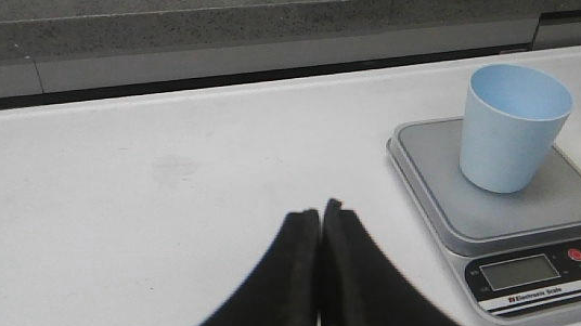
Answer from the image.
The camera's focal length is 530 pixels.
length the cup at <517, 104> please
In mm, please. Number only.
99
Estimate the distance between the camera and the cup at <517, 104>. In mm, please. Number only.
428
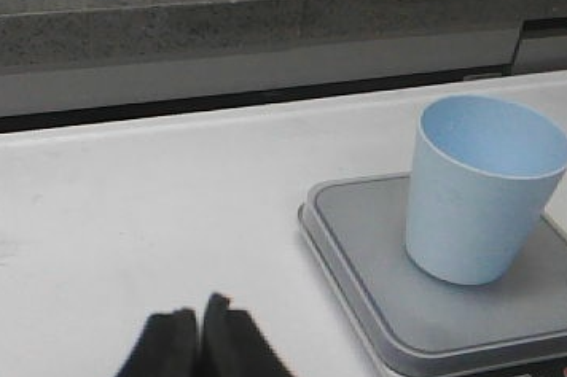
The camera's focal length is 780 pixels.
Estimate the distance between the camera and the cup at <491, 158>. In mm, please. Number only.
427
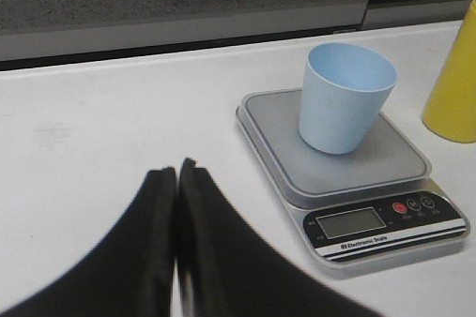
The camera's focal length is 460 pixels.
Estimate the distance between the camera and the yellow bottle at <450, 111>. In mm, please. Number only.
486
